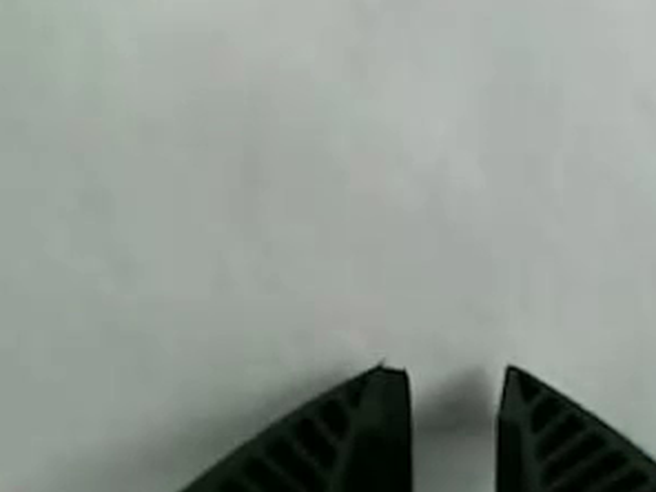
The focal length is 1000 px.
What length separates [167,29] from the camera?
13.0 centimetres

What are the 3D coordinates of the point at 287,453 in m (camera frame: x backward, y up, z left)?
(-0.115, -0.024, 0.005)

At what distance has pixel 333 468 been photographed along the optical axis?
0.111 meters

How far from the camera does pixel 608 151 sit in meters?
0.128

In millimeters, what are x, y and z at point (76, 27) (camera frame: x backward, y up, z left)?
(-130, 27, 31)

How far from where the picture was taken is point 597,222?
0.129 m

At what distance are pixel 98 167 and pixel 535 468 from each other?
0.066 metres

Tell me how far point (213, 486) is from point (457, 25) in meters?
0.064

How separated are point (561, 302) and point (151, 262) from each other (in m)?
0.053

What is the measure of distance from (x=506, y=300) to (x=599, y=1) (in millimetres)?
41

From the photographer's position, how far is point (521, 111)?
5.06 inches

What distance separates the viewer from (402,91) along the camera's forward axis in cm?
12.9

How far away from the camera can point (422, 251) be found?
0.130m

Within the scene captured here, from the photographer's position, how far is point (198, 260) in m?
0.131

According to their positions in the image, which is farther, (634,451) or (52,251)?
(52,251)

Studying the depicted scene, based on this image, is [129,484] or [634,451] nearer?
[634,451]

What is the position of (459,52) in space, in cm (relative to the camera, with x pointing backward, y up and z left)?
(-12.8, 2.5, -1.7)

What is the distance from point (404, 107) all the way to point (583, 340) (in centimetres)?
3.9

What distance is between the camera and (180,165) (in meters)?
0.131
